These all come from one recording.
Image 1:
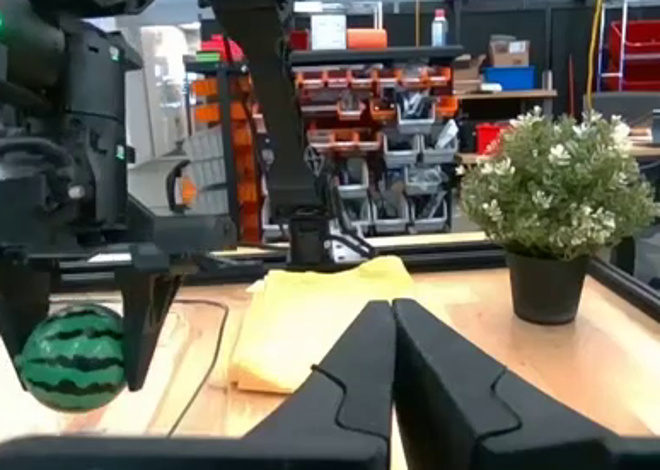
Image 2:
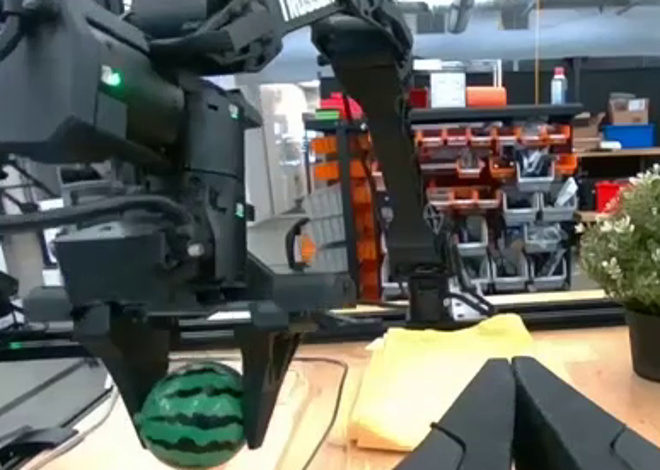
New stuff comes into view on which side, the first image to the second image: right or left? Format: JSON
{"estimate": "left"}
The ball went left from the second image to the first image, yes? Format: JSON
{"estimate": "yes"}
